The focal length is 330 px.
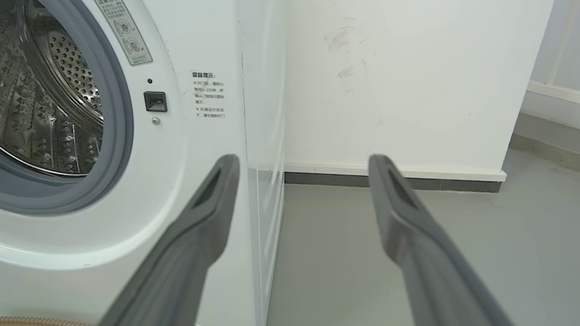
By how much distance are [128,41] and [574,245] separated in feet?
3.621

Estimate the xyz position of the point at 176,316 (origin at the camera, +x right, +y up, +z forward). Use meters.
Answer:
(-0.023, -0.031, 0.069)

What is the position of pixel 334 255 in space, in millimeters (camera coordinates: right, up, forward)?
(111, -228, 827)

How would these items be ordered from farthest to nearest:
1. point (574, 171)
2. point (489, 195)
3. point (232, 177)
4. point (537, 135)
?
point (537, 135), point (574, 171), point (489, 195), point (232, 177)

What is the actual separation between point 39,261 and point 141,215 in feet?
0.624

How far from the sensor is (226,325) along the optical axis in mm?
513

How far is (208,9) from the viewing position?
289 mm

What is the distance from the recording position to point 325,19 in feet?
2.826

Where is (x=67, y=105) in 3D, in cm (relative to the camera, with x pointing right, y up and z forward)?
(-49.9, 12.9, 73.8)

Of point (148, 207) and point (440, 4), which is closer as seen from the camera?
point (148, 207)

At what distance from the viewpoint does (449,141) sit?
3.234ft

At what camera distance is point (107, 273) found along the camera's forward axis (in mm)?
472

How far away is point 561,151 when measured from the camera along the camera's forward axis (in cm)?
121.1

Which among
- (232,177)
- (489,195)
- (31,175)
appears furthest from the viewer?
(489,195)

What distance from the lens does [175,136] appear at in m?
0.375

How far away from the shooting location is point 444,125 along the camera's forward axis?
37.96 inches

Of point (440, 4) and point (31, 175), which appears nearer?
point (31, 175)

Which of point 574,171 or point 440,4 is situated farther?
point 574,171

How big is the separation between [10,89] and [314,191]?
2.629 feet

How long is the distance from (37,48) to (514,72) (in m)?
1.191

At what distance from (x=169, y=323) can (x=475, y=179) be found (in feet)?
3.732

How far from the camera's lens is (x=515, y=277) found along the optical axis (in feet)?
2.477

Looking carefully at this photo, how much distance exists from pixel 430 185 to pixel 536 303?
443 millimetres
